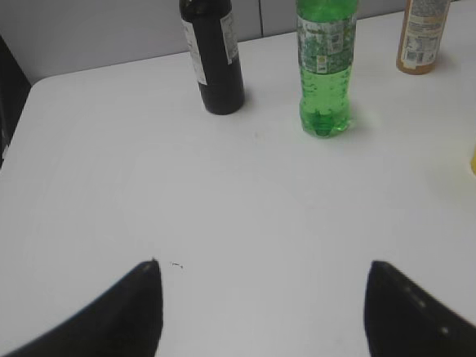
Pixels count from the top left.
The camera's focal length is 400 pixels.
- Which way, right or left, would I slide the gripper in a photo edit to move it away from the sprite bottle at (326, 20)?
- Left.
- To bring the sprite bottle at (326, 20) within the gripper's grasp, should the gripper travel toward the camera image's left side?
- No.
